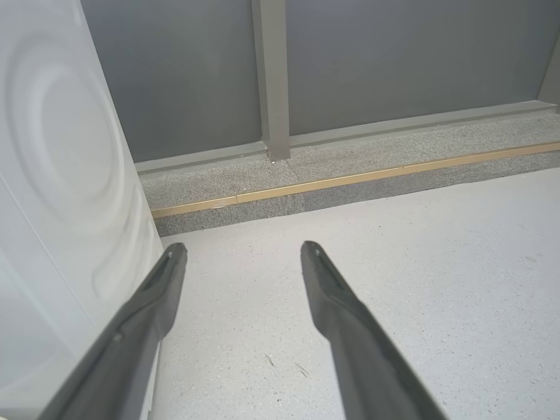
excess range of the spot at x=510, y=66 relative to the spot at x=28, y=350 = 1.24 m
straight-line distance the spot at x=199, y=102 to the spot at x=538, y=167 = 1.45 m
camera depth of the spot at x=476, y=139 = 1.33 m
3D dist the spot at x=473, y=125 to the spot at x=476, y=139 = 0.18 m
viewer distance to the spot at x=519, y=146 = 1.27 m
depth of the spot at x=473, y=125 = 1.47 m
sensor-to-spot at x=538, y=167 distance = 1.32 m
